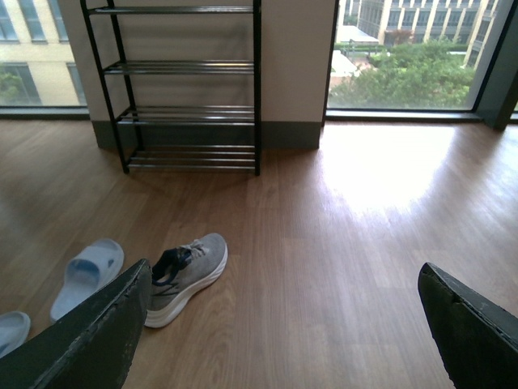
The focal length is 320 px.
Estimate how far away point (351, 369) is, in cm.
57.2
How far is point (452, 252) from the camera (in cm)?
81.7
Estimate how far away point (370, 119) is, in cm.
160.7
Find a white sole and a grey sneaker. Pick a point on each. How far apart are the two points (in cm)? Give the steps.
White sole: at (157, 319), depth ≈ 61.1 cm
Grey sneaker: at (186, 269), depth ≈ 65.0 cm
Difference across the image ≈ 10.0 cm
Depth difference = 65.0 − 61.1 = 3.9 cm
Straight-line distance = √(difference across the image² + depth difference²) = √(10.0² + 3.9²) = 10.7 cm
